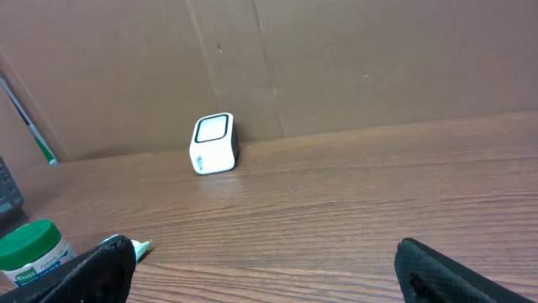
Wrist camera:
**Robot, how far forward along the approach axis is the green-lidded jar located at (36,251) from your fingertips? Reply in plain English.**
About 6.9 inches, forward only.

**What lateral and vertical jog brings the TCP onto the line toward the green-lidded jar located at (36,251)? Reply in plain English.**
About 11.1 inches left and 7.0 inches down.

